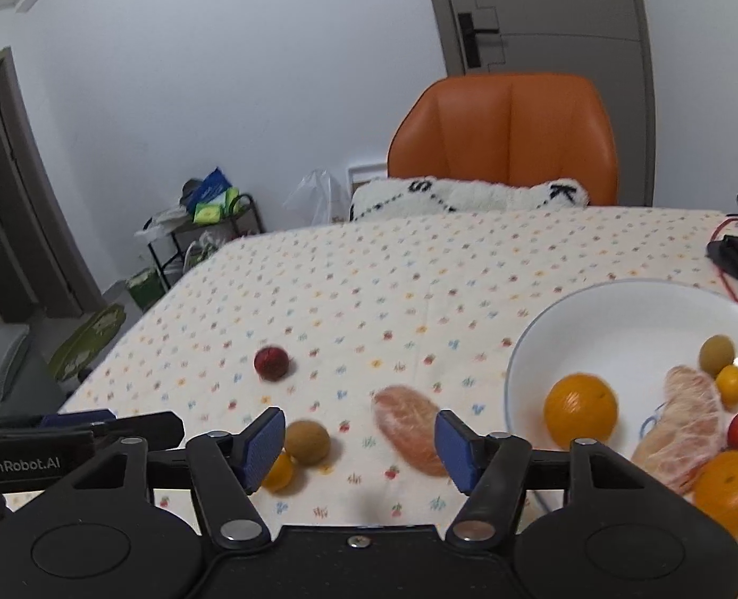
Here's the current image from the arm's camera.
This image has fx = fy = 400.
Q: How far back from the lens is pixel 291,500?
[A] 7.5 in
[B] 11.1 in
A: [A]
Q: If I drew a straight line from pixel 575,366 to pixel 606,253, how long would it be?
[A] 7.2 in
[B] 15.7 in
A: [A]
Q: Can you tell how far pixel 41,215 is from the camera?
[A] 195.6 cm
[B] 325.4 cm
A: [A]
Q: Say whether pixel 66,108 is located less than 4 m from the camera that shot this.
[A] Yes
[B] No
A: [A]
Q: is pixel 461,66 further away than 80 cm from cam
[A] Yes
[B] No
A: [A]
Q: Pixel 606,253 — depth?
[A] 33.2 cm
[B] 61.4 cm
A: [A]
